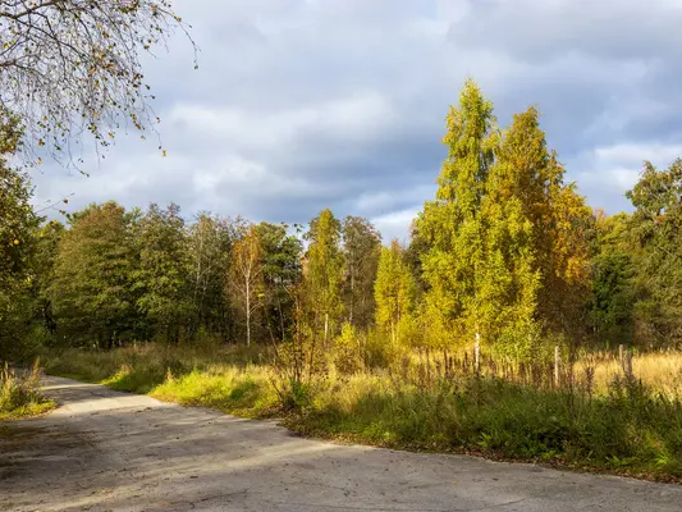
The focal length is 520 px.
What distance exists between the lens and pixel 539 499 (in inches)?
227

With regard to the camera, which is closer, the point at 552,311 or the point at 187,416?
the point at 187,416

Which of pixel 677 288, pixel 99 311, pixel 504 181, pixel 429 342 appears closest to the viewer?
pixel 429 342

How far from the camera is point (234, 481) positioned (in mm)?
6989

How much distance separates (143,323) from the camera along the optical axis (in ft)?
159

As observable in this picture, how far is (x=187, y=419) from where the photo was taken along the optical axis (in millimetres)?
13684

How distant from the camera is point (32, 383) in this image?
1830cm

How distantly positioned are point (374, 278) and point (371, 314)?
3.93 m

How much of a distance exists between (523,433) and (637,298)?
42.8 m

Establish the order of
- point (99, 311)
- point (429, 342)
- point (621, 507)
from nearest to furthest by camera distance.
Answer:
1. point (621, 507)
2. point (429, 342)
3. point (99, 311)

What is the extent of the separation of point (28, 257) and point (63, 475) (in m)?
9.39

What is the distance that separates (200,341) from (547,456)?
3172cm

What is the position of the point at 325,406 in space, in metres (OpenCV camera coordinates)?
(-0.35, 3.45, 11.90)

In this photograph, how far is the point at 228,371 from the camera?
2001cm

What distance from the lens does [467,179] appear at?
2127 cm

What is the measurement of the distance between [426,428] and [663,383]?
527cm

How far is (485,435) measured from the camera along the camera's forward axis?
27.8 ft

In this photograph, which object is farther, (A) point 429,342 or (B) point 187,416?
(A) point 429,342

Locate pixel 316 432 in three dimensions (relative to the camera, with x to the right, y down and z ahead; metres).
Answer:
(-0.50, 3.66, 10.81)

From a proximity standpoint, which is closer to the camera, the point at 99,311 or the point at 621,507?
the point at 621,507

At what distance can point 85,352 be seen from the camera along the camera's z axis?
4256cm

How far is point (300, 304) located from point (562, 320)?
1883 cm

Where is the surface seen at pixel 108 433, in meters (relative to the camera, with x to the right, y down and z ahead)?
(-5.32, 4.05, 11.91)
